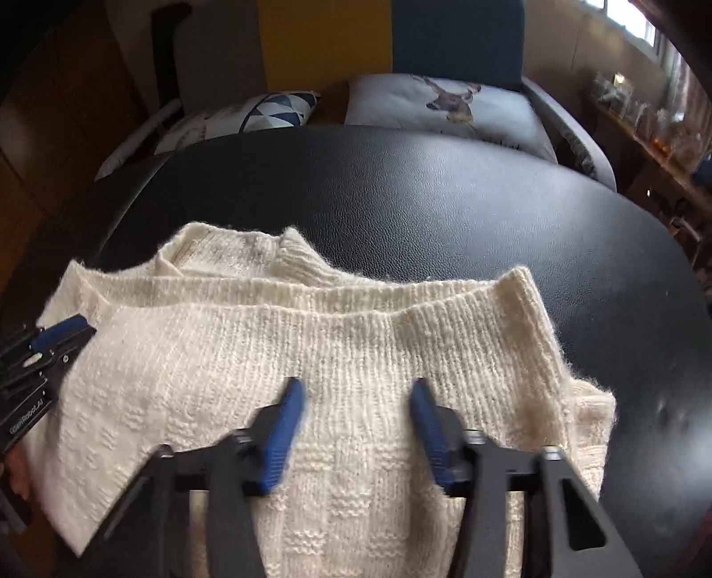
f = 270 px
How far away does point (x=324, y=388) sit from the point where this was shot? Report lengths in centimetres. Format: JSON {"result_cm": 13.1}
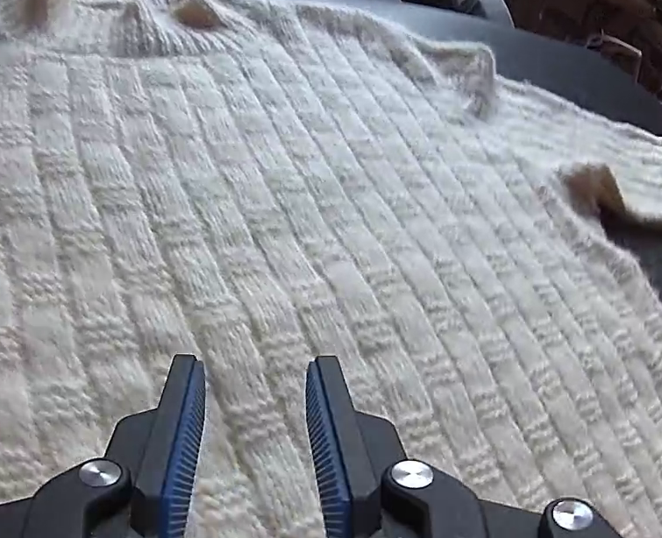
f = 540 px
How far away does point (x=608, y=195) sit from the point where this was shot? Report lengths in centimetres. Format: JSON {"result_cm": 30.7}
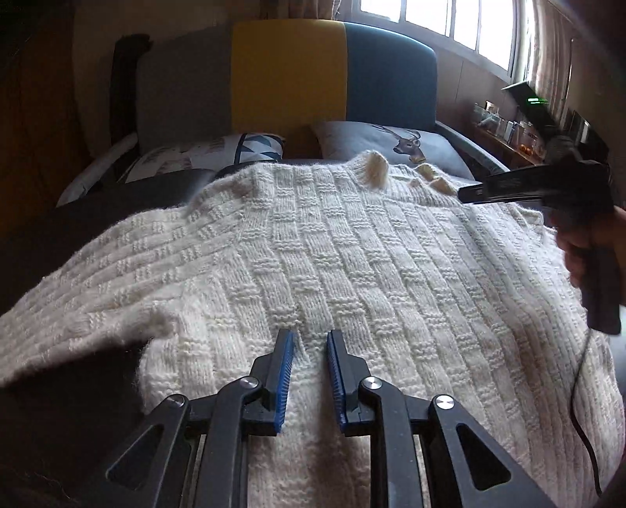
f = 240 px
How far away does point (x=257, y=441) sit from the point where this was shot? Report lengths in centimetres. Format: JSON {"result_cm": 9.4}
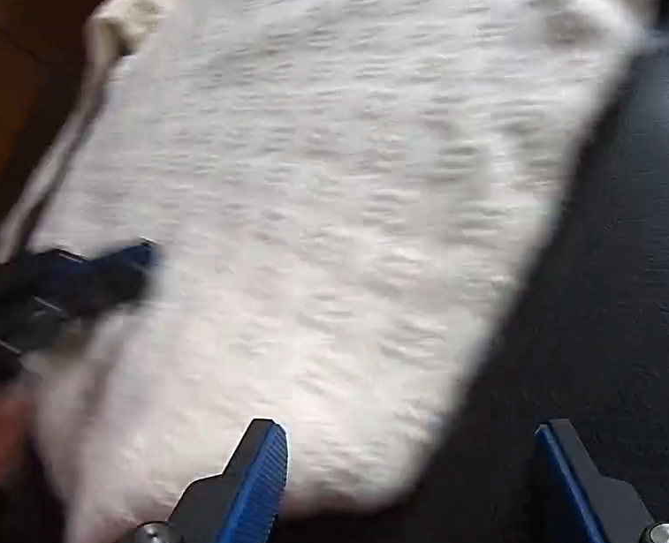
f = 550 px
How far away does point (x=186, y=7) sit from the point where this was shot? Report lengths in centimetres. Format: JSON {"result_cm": 41.2}
